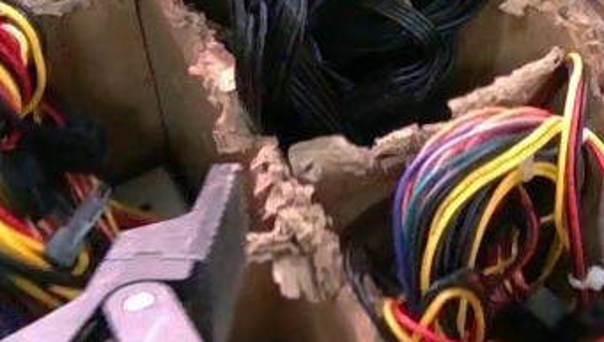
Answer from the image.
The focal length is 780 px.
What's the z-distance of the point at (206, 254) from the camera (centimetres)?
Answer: 12 centimetres
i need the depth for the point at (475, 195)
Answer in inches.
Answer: 7 inches
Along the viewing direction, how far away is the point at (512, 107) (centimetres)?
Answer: 20 centimetres
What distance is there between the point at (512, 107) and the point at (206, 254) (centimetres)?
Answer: 11 centimetres
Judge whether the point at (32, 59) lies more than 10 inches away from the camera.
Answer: nope
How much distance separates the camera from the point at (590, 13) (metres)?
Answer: 0.20 metres
